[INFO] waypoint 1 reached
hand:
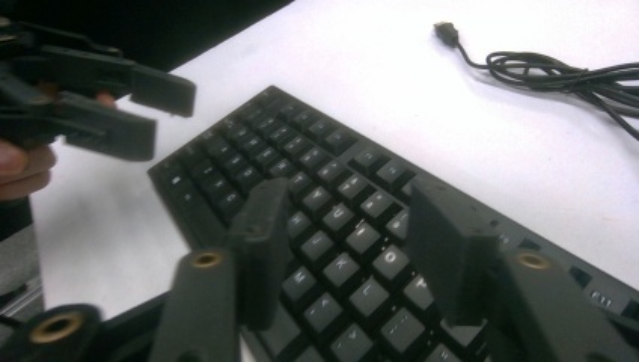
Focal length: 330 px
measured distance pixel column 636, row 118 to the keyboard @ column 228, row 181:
257 millimeters.
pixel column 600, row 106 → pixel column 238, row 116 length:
251 millimeters.
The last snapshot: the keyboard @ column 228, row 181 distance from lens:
226 millimeters.
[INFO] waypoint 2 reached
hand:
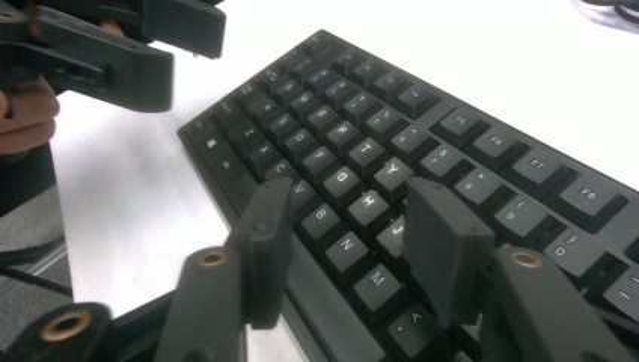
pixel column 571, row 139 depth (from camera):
156 millimeters.
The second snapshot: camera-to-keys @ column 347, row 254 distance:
131 millimeters.
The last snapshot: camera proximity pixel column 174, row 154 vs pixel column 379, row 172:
Pixel column 379, row 172.
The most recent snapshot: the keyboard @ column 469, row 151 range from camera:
144 millimeters.
